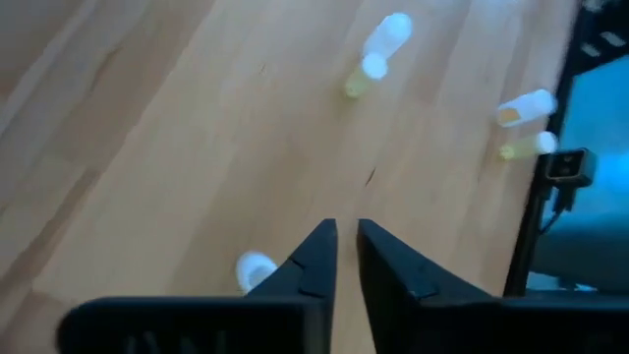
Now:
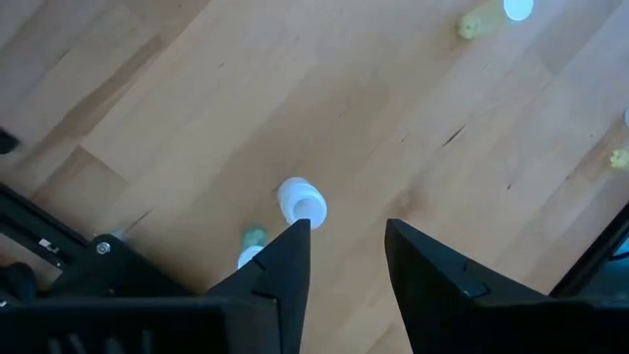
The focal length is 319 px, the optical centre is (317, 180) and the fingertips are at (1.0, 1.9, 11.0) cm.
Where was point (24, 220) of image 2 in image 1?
out of view
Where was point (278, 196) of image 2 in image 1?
[236, 271]
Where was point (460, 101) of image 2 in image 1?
[366, 145]
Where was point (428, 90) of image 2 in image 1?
[337, 144]
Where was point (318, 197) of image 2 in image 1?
[270, 260]
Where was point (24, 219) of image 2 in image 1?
out of view
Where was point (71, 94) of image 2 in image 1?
[15, 243]
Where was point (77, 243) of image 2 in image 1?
out of view
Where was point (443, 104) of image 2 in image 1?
[354, 151]
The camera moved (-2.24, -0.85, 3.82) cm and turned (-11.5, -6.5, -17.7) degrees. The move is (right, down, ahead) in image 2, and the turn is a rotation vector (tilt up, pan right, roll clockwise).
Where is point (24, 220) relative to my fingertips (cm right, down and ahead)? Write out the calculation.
In image 1: out of view, so can't triangulate
Depth: about 24.1 cm
Right of the camera: about -22.5 cm
Down from the camera: about 3.1 cm
From the fingertips = (right, down, depth) - fingertips = (-22.5, 3.1, 24.1) - (1.0, 1.9, 11.0) = (-23.5, 1.2, 13.1) cm
Would the fingertips close on that exact spot? no
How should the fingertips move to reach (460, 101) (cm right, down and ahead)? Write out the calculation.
In image 1: (366, 145)
Lens distortion: small
With the camera's turn undone = (366, 145) rotated by (11.5, 6.5, 17.7) degrees = (425, 101)
Disparity in x = 425 - 460 = -35 px
Pixels from centre = 425 - 317 = 108 px
Depth = (focal length * move right - pixels from centre * move ahead) / disparity = (319 * (-2.24) - 108 * 3.82) / (-35) = (-714.56 - 412.56) / (-35) = -1127.12 / (-35) = 32.2 cm
Right of the camera = (x - centre x) * depth / focal length = (460 - 317) * 32.2 / 319 = 14.4 cm
Down from the camera = (y - centre y) * depth / focal length = (101 - 180) * 32.2 / 319 = -8.0 cm
From the fingertips = (right, down, depth) - fingertips = (14.4, -8.0, 32.2) - (1.0, 1.9, 11.0) = (13.4, -9.9, 21.2) cm
Would the fingertips close on that exact spot? no
